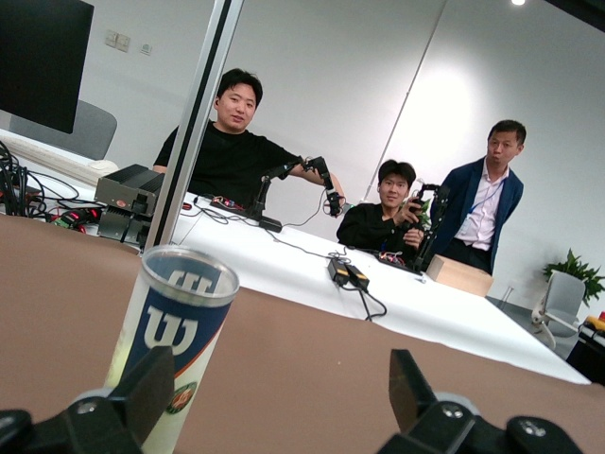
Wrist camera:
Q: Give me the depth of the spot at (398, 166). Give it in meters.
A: 1.941 m
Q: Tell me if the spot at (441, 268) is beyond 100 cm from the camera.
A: Yes
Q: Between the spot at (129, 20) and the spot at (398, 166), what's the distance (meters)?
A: 2.763 m
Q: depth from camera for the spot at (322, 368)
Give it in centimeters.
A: 59.9 cm
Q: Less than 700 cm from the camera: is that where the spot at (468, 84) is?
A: Yes
